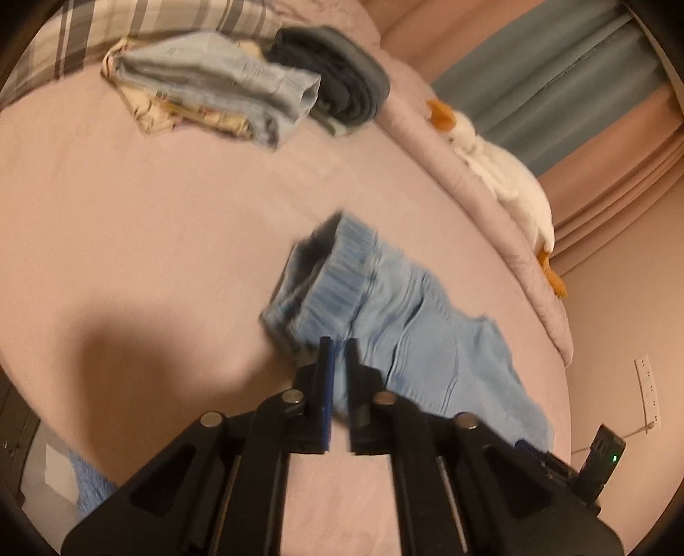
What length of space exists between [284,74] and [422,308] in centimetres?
29.5

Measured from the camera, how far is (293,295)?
159 mm

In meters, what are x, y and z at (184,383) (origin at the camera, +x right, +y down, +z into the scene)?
(-0.083, 0.056, 0.111)

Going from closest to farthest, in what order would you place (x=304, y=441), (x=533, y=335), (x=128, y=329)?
(x=304, y=441)
(x=128, y=329)
(x=533, y=335)

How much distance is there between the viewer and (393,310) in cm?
17.2

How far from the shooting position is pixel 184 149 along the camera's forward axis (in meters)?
0.175

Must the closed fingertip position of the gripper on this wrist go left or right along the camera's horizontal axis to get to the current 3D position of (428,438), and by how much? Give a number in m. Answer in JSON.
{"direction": "right", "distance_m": 0.023}

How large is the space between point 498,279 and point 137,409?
0.635 meters

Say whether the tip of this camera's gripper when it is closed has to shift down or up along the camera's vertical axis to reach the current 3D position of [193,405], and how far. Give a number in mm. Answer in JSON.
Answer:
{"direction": "down", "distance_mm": 32}

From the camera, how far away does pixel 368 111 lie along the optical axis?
0.337 metres

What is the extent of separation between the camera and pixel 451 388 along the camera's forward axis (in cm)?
21.9

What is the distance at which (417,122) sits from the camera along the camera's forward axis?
498 millimetres

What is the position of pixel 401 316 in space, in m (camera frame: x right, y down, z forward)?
(0.042, 0.027, 0.182)

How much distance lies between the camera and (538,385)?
44.1 cm

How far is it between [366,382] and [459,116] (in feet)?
2.859

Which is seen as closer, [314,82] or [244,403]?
[244,403]

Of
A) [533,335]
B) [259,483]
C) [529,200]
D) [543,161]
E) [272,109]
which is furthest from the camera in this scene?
[543,161]

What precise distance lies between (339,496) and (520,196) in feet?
2.879

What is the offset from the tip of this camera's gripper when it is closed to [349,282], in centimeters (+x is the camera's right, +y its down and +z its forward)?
(0.4, -3.2, 1.8)

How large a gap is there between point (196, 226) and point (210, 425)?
13.9 cm

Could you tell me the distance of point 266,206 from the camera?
0.676ft

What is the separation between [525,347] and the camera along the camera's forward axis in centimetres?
47.1

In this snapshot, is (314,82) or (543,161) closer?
(314,82)

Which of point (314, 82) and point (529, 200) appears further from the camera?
point (529, 200)

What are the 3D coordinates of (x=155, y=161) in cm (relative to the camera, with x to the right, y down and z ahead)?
(-14.9, -9.2, 15.2)

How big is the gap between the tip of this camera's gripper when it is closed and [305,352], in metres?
0.029

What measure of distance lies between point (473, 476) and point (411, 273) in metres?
0.153
